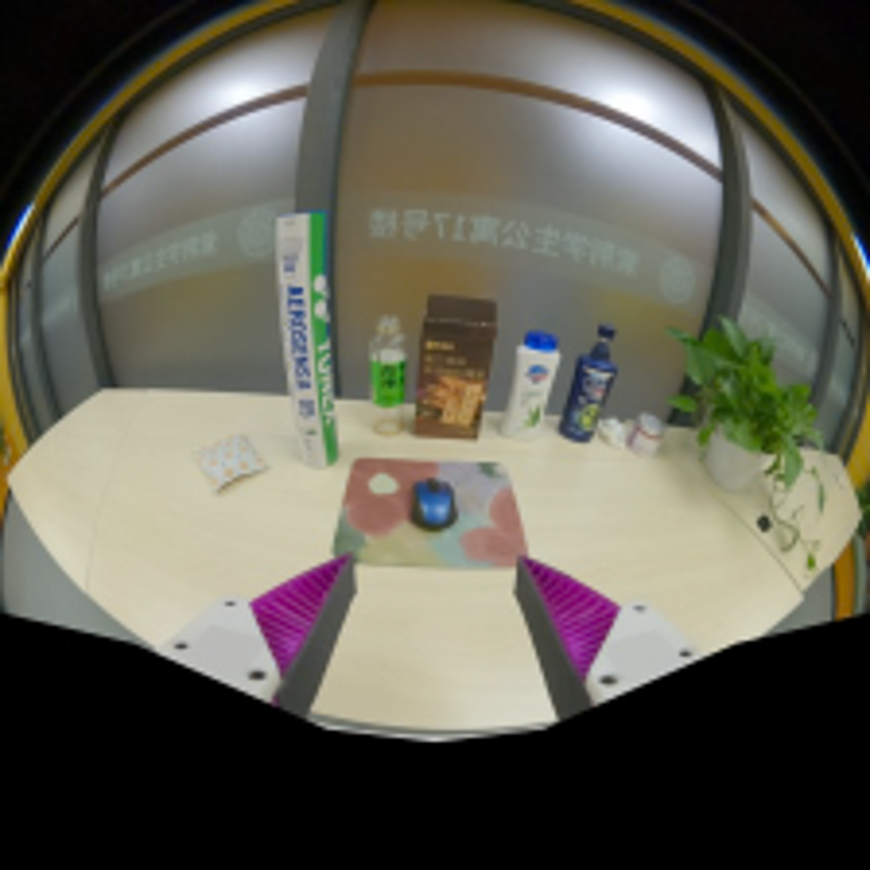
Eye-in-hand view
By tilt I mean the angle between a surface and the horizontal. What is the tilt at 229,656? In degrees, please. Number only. 32
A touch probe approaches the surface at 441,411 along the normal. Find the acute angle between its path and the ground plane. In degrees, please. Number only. 0
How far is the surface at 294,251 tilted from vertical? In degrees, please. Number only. 3
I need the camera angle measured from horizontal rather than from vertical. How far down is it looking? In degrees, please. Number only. 36
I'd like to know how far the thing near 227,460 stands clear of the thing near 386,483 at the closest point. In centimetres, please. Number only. 18.0
